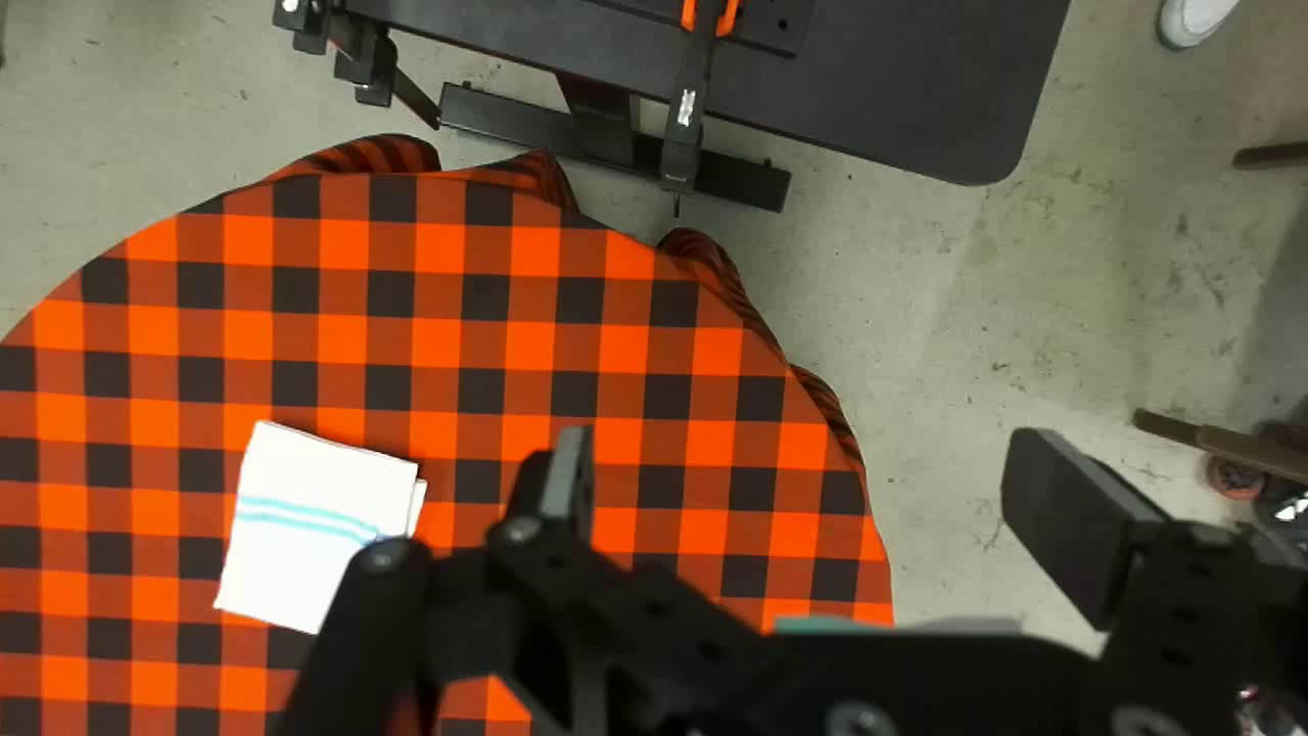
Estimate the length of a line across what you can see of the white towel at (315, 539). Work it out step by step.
Physical size ~ 17.4 cm
Endpoints: (291, 628), (342, 445)
Size in the image = sqrt((342 - 291)**2 + (628 - 445)**2) = 190 px
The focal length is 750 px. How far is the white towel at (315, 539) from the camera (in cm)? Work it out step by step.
Depth = focal length * physical size / size in the image = 750 * 17.4 / 190 = 68.7 cm
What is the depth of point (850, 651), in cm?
9.1
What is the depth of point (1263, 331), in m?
1.38
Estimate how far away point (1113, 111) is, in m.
1.33
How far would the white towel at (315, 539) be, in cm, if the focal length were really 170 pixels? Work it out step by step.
Depth = focal length * physical size / size in the image = 170 * 17.4 / 190 = 15.6 cm
